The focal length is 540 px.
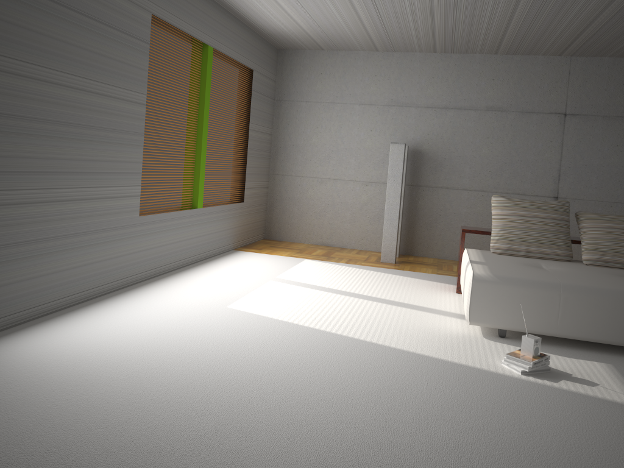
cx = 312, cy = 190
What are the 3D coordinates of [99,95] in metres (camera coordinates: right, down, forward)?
(-1.76, -0.78, 4.45)

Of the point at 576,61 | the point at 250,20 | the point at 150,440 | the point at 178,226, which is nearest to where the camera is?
the point at 150,440

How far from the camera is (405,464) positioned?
7.80ft

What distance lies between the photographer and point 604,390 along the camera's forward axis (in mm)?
3431

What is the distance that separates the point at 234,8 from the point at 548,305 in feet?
16.0

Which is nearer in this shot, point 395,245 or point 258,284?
point 258,284

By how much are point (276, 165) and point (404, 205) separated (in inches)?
86.1

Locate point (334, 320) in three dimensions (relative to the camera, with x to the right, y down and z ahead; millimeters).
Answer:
(192, 1090, 4518)

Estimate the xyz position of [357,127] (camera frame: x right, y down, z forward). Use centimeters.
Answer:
(72, -101, 857)

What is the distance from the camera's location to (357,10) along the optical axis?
6.36 metres

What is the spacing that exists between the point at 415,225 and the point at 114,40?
5355 mm

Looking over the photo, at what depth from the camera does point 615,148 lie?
7690 mm

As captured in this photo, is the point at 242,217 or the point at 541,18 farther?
the point at 242,217

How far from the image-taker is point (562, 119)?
784 cm

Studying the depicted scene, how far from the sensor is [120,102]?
474 centimetres

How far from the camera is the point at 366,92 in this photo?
851 centimetres

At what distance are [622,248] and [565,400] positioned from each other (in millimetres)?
2560

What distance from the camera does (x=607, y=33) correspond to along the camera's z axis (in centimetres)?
651

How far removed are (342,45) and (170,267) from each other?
434 centimetres

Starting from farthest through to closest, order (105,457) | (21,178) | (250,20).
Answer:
(250,20), (21,178), (105,457)

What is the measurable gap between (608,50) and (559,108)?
99cm

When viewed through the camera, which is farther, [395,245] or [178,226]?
[395,245]

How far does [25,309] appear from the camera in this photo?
3.85 m
